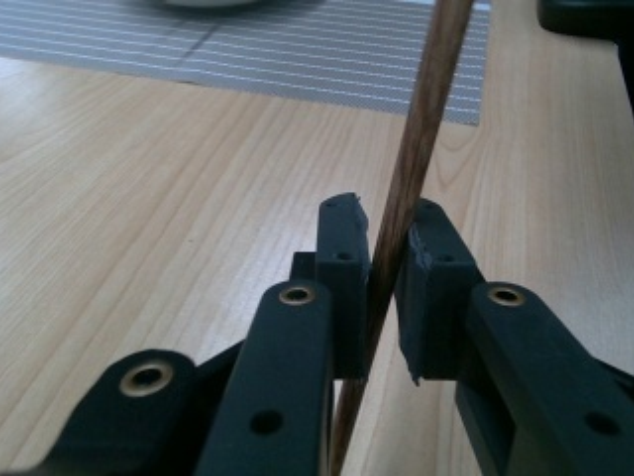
what is the distance from camera to the surface at (557,40) minus the distance to the surface at (317,451)
In cm, please.
24.2

Order the surface at (8,447) and the surface at (298,235) by distance to the camera: which is closest?
surface at (8,447)

From the viewpoint of this shot, is the surface at (351,256) under 3.7 cm away?
nope

